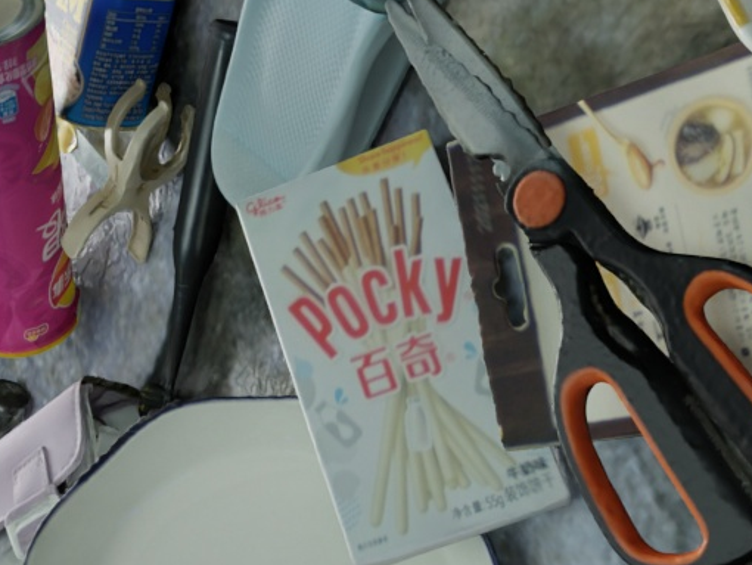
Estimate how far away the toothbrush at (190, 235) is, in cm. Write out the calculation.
Opposite edges: (235, 22), (167, 401)
Actual span across the line of sight ≈ 19.2 cm
Apparent span = √((235 − 167)² + (401 − 22)²) = 385 px
Focal length ≈ 1350 px
Distance from the camera = focal length × actual span ÷ apparent span = 1350 × 19.2 ÷ 385 = 67.3 cm
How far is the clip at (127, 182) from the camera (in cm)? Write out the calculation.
Opposite edges: (141, 81), (73, 260)
Actual span across the line of sight ≈ 10.0 cm
Apparent span = √((141 − 73)² + (260 − 81)²) = 191 px
Distance from the camera = focal length × actual span ÷ apparent span = 1350 × 10.0 ÷ 191 = 70.7 cm
